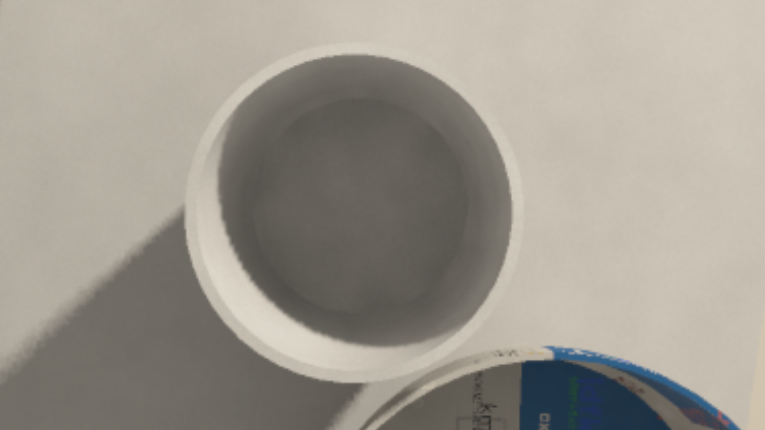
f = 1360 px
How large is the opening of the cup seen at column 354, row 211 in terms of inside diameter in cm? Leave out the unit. 7.4
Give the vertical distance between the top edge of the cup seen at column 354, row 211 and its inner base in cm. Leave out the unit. 7.9
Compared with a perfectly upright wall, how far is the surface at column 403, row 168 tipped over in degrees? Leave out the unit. 90
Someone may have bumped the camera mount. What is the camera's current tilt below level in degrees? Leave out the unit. 89
